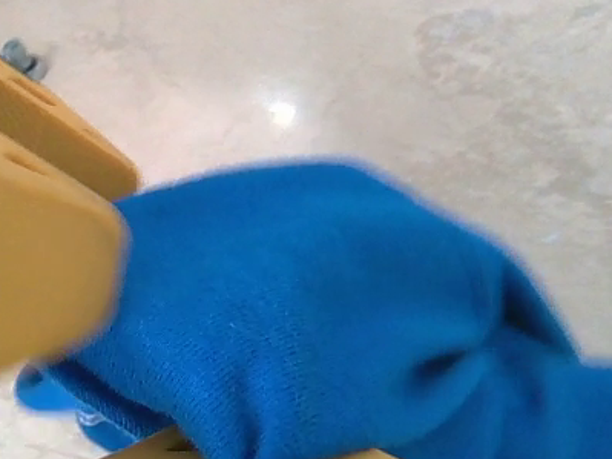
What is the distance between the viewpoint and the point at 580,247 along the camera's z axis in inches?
14.44

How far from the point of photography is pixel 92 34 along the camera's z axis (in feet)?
1.770

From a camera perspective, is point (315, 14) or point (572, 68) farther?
point (315, 14)

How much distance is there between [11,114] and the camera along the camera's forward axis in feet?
0.342

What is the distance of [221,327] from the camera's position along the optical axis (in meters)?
0.074

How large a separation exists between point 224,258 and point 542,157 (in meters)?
0.355

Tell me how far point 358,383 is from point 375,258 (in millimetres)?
28

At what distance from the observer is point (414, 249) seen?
0.114 metres

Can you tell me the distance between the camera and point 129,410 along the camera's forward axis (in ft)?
0.270

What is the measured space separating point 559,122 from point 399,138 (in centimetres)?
10.1

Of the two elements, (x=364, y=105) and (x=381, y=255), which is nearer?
(x=381, y=255)

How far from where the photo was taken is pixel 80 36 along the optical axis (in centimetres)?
54.2

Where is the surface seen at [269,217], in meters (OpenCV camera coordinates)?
(-0.006, -0.002, 0.098)

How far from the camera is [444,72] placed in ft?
1.456

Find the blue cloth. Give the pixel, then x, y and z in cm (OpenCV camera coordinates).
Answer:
[339,304], at (0.5, 1.1, 8.8)

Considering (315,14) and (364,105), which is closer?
(364,105)

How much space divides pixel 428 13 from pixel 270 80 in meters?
0.132

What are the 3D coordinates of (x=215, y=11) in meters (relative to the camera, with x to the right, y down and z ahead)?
(-0.080, -0.191, 0.522)
